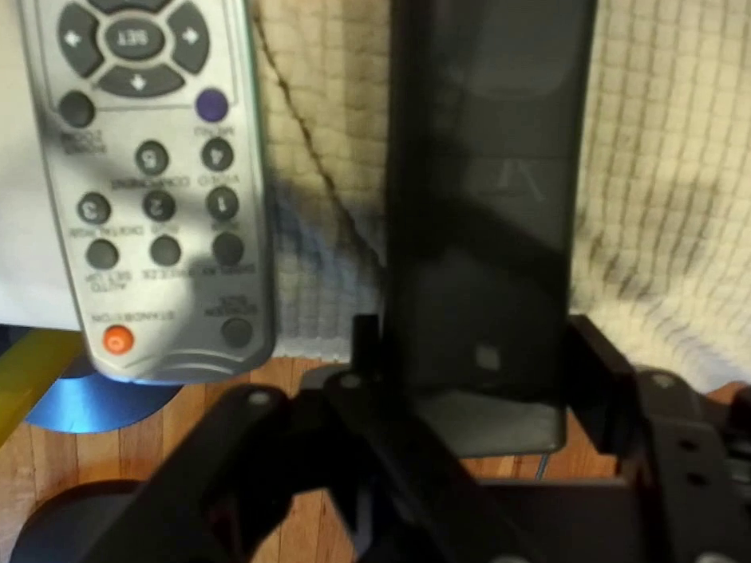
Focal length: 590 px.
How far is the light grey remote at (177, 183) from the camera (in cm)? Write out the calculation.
Physical span ~ 4.9 cm
Edge pixels: (52, 197), (263, 174)
Span in the image = sqrt((263 - 52)**2 + (197 - 174)**2) = 212 px
Depth = focal length * physical span / span in the image = 590 * 4.9 / 212 = 13.6 cm
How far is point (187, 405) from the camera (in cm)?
88.7
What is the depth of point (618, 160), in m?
0.170
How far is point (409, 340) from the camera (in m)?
0.154
